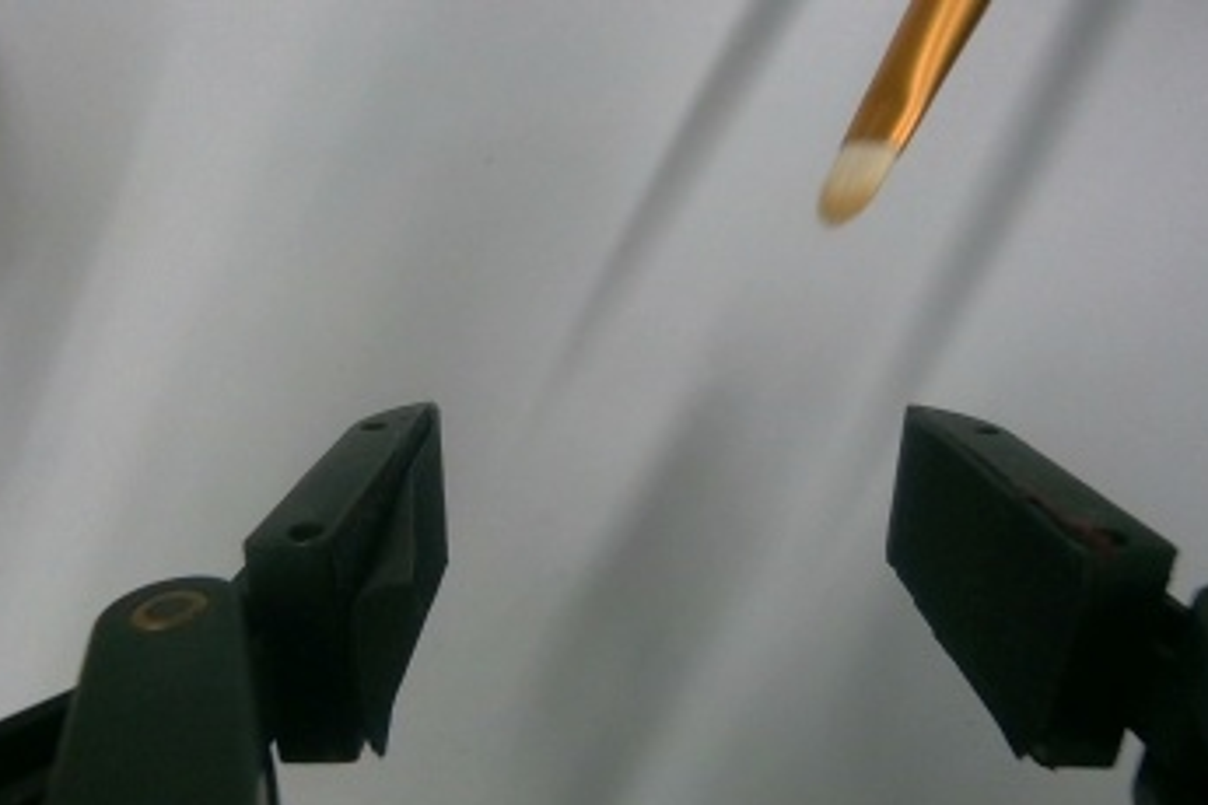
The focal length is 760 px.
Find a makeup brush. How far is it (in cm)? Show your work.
Location: (905, 106)
Opposite edges: (866, 92), (919, 119)
Apparent span = sqrt((919 - 866)^2 + (119 - 92)^2) = 59 px
Physical span: about 1.1 cm
Depth = focal length * physical span / apparent span = 760 * 1.1 / 59 = 14.2 cm
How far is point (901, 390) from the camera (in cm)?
15.3
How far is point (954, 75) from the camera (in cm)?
14.4
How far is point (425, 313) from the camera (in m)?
0.159
